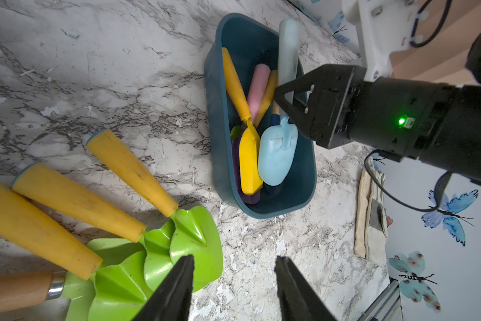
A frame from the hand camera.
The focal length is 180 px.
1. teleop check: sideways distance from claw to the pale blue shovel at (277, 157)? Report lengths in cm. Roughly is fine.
right: 6
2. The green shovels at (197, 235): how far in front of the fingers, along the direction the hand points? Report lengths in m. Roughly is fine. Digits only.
0.09
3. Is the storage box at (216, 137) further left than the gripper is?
yep
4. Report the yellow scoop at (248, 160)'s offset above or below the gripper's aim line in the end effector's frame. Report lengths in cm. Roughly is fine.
down: 2
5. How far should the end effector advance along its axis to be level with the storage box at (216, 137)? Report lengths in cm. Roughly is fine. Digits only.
16
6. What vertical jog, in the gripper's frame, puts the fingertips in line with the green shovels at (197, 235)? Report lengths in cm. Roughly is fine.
down: 8
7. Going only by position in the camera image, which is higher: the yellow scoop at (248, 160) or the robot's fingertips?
the yellow scoop at (248, 160)
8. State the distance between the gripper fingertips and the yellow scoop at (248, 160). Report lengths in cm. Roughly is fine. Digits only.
16
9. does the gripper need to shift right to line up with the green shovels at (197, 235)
nope
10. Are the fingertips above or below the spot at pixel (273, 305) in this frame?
above
